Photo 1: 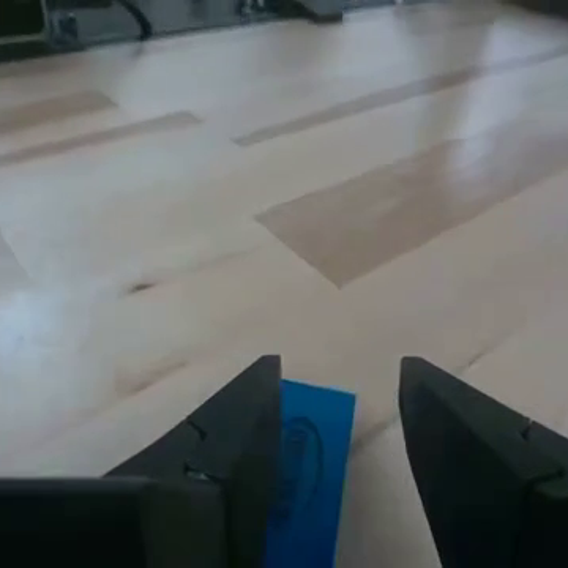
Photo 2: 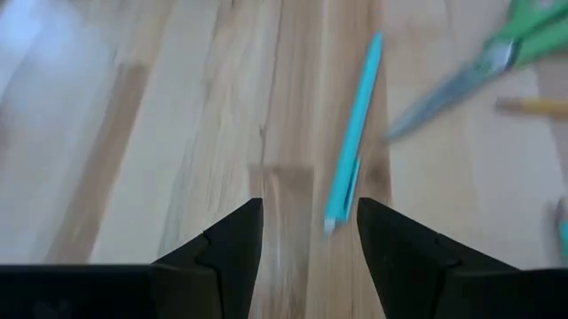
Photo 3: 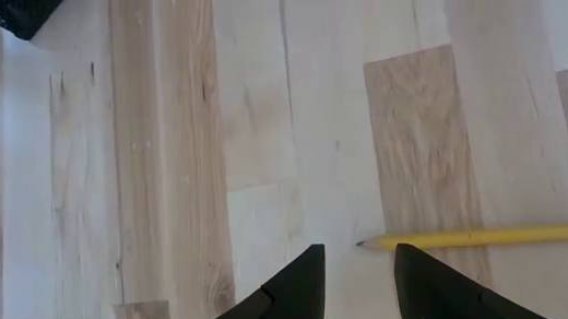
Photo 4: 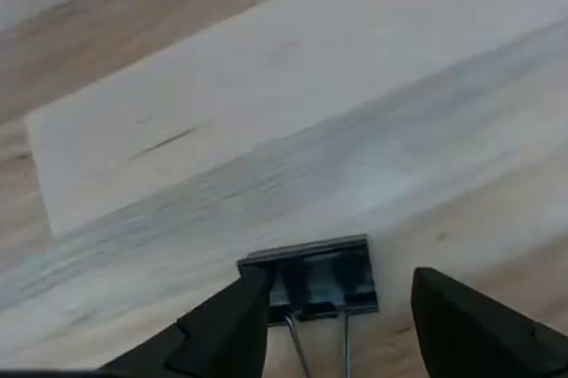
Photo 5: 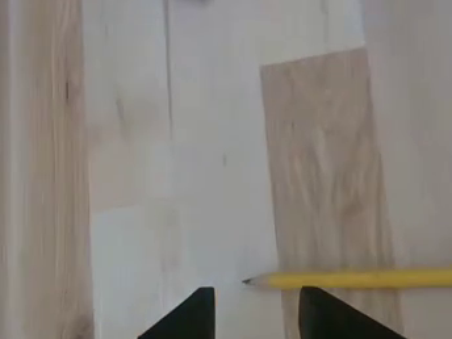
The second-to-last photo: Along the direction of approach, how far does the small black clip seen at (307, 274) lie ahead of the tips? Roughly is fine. 1 cm.
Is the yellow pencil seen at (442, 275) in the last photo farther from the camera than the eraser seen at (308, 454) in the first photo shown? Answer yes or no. Yes.
